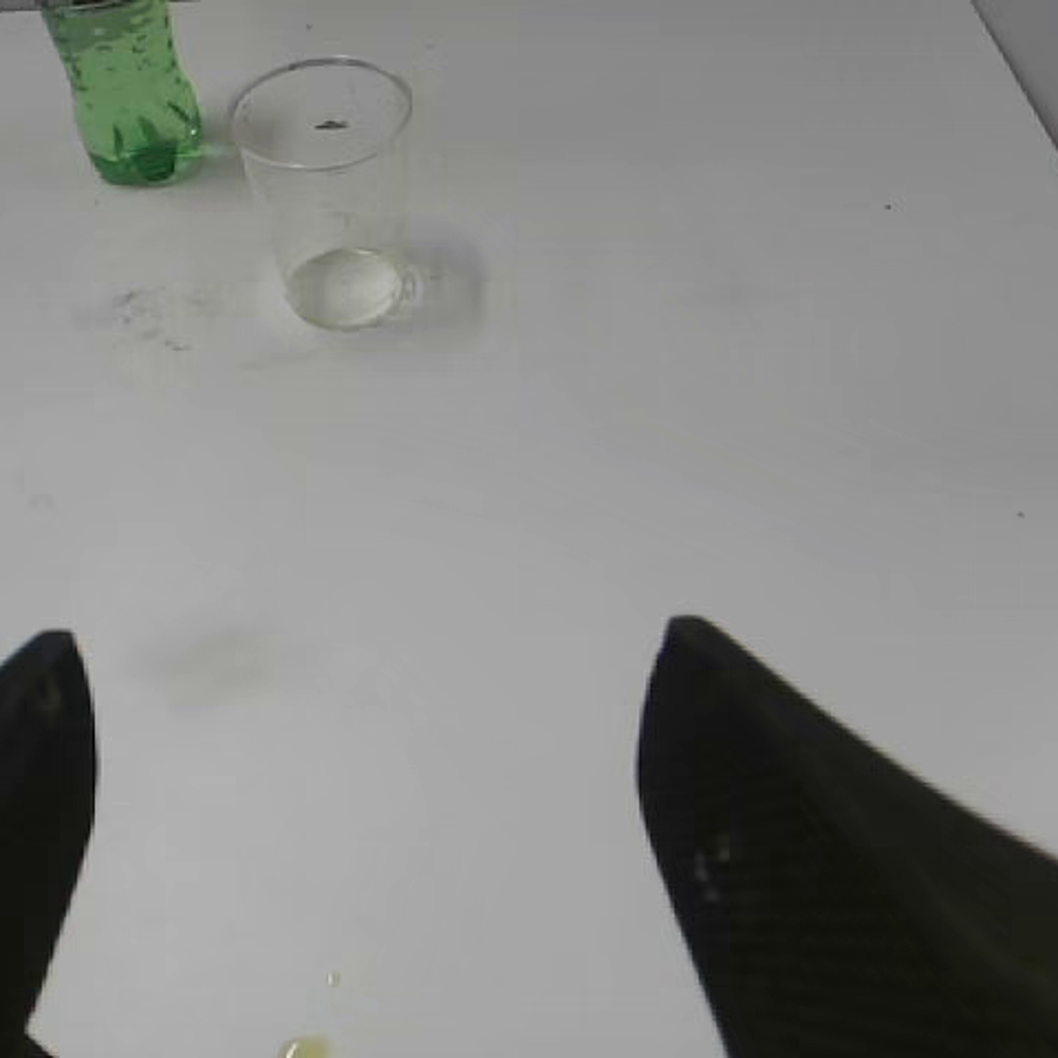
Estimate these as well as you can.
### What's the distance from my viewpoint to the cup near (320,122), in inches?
18.0 in

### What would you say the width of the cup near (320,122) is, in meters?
0.061 m

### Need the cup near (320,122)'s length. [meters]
0.108 m

